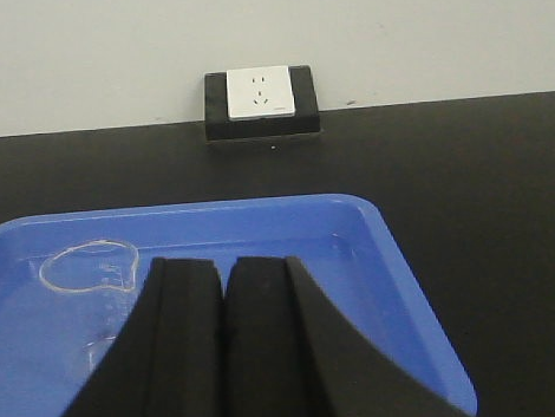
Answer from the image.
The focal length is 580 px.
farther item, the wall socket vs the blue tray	wall socket
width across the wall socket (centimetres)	8.6
